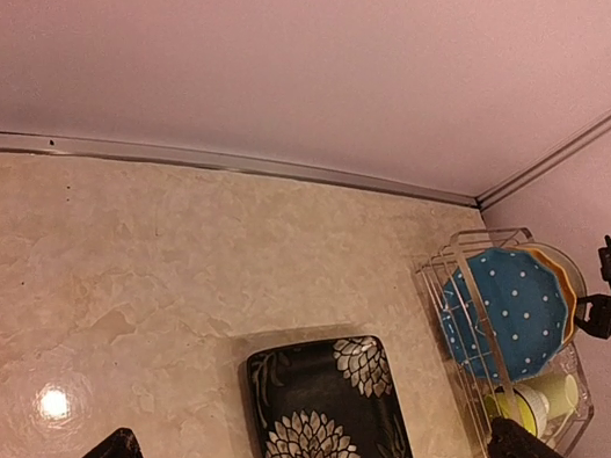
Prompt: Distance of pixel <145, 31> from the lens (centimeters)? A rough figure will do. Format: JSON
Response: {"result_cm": 34}

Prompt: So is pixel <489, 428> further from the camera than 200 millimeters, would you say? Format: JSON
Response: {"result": true}

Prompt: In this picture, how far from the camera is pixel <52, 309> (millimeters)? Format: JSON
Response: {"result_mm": 323}

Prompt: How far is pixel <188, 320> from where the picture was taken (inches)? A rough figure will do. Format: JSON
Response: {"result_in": 16}

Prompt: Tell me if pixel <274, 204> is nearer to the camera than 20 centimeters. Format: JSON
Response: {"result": false}

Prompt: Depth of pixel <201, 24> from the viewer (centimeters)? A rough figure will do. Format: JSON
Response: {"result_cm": 36}

